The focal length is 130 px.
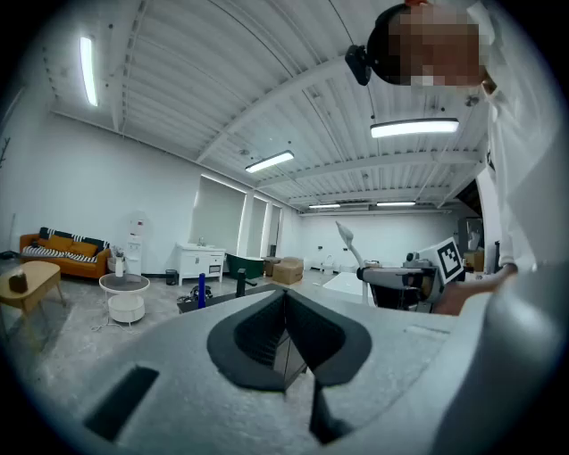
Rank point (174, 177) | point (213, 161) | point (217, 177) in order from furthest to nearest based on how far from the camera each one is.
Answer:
1. point (217, 177)
2. point (213, 161)
3. point (174, 177)

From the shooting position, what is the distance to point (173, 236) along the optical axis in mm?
2569

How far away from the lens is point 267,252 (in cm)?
520.7

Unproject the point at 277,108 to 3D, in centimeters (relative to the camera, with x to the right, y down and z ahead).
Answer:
(-10.2, -168.2, 152.4)

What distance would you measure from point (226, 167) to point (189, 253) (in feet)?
7.839

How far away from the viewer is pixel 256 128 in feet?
6.428

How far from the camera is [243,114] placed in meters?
1.531

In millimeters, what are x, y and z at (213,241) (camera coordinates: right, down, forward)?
(-1948, 383, 3424)

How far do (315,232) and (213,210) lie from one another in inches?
169.16

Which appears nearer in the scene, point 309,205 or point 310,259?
point 309,205

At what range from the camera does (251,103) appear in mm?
1430

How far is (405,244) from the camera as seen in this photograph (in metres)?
4.087

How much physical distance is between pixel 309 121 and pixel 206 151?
2.041 meters

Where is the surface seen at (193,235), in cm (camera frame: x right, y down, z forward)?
(-225.8, 19.5, 297.9)

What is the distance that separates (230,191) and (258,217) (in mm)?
1435

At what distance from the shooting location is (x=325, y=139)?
81.06 inches

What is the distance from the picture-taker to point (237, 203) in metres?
4.043

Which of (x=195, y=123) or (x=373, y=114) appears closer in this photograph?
(x=373, y=114)

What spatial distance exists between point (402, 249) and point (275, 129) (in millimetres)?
5670

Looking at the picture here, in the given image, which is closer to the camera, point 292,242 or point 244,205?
point 244,205

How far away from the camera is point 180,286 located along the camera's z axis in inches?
86.96

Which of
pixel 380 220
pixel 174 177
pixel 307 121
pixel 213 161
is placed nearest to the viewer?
pixel 307 121

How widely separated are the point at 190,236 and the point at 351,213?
5447 millimetres
